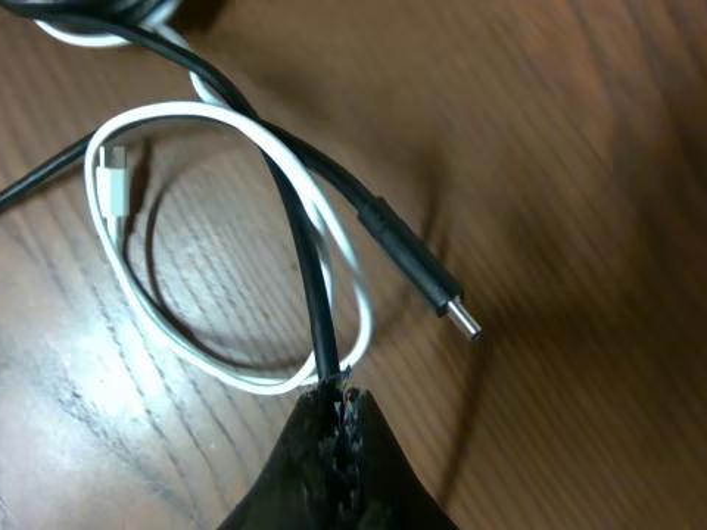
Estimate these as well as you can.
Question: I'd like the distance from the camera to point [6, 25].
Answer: 16.2 centimetres from the camera.

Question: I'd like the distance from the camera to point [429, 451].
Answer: 16.1 centimetres from the camera.

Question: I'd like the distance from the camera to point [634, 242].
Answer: 15.5 centimetres from the camera.

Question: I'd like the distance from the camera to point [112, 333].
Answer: 16.5 centimetres from the camera.

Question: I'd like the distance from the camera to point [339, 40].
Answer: 15.7 centimetres from the camera.

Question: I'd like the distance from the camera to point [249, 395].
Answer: 16.3 centimetres from the camera.

